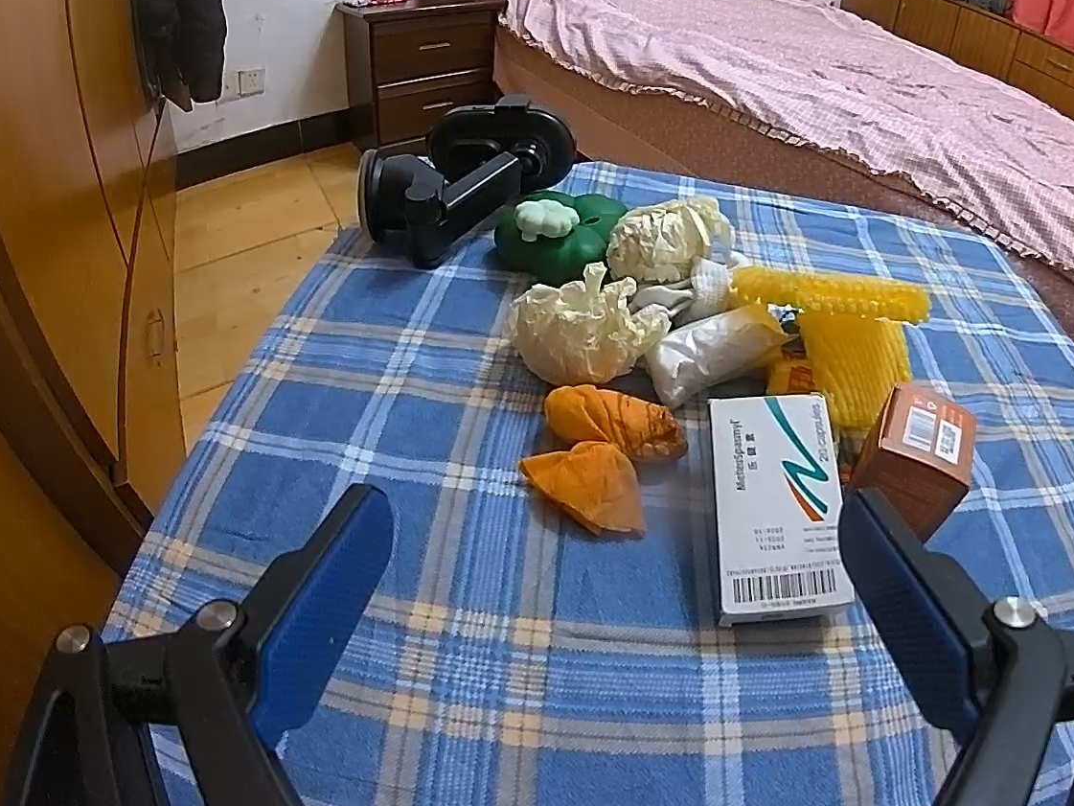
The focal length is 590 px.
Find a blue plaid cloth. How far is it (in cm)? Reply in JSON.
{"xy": [542, 748], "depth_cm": 15.4}
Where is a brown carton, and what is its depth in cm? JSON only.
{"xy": [915, 457], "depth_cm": 20.5}
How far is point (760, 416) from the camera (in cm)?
22.8
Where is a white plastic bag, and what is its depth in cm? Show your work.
Position in the image: (575, 332)
Endpoints: (535, 372), (629, 278)
Span in pixels = √((629 − 535)² + (372 − 278)²) = 133 px
Actual span ≈ 6.2 cm
Depth = focal length × actual span ÷ span in pixels = 590 × 6.2 ÷ 133 = 27.5 cm
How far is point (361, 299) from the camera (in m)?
0.323
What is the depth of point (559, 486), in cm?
22.7
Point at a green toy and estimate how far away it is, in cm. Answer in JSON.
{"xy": [559, 263], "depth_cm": 33.7}
